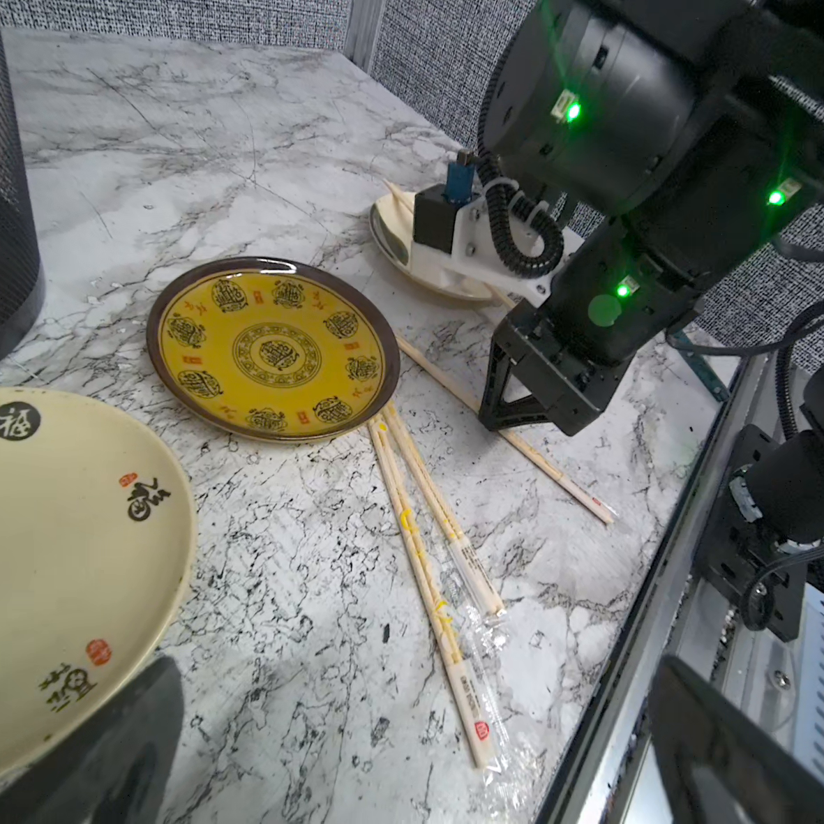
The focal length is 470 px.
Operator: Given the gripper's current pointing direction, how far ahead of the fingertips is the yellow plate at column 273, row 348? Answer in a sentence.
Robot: The yellow plate at column 273, row 348 is 219 millimeters ahead.
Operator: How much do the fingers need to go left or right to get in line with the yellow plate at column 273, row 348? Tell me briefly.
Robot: Should be 84 millimeters left.
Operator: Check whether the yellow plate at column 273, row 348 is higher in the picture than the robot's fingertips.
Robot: Yes.
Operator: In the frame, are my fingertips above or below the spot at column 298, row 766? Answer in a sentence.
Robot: In the frame, the fingertips are above the spot at column 298, row 766.
